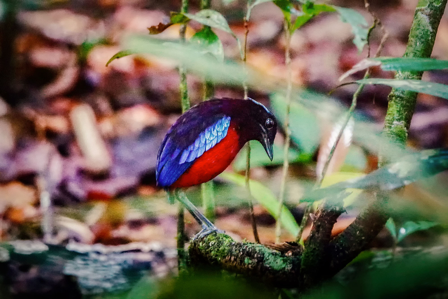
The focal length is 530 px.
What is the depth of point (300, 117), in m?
0.63
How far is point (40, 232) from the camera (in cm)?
76.2
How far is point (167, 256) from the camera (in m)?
0.63
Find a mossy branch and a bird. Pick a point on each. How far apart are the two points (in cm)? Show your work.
Mossy branch: at (246, 260), depth ≈ 46.0 cm
Bird: at (210, 146), depth ≈ 50.4 cm
Offset across the image ≈ 10.5 cm
Depth offset = 50.4 - 46.0 = 4.4 cm
Distance = sqrt(offset across the image^2 + depth offset^2) = sqrt(10.5^2 + 4.4^2) = 11.4 cm
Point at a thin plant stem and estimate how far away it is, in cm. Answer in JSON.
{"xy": [247, 144], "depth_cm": 57.6}
